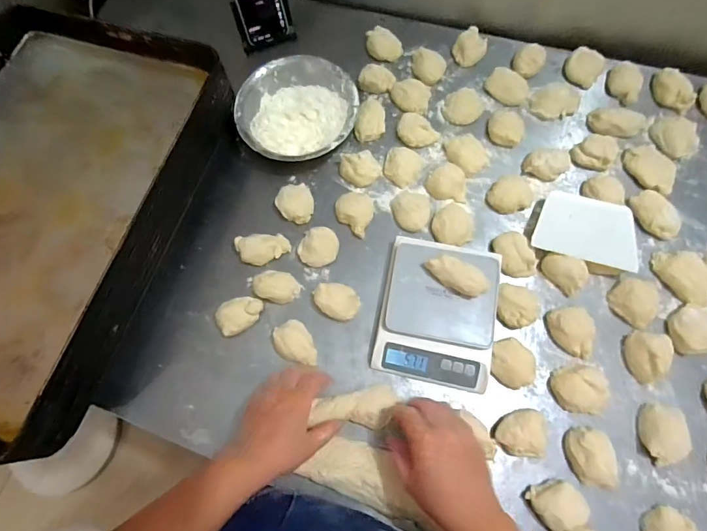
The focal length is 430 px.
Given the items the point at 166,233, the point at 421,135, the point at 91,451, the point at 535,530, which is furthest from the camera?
the point at 91,451

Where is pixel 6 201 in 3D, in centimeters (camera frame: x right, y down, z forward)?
(-52.8, -9.7, 60.3)

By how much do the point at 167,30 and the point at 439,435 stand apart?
98.5 centimetres

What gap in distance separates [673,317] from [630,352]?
7.4cm

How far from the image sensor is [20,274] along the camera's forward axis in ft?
1.839

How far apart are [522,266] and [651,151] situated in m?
0.267

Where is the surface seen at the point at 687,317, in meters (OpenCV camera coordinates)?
(0.414, 0.063, 0.591)

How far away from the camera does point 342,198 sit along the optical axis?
0.655m

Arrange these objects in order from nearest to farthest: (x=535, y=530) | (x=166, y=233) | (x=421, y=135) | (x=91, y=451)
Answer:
(x=535, y=530)
(x=166, y=233)
(x=421, y=135)
(x=91, y=451)

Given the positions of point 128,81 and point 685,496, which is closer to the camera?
point 685,496

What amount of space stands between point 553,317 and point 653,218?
0.675 feet

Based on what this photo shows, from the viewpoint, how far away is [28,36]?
662mm

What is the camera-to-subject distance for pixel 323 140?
0.686 metres

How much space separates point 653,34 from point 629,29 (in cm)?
3.6

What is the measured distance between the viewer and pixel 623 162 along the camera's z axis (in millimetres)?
690

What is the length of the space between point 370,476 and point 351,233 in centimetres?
32.4

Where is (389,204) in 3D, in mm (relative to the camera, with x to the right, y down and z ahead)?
(52, -96, 669)

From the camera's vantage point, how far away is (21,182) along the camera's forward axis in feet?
2.011

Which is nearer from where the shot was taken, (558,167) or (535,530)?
(535,530)

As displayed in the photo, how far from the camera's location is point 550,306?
0.625 m

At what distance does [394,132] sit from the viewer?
27.66 inches

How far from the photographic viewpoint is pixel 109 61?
64.6cm
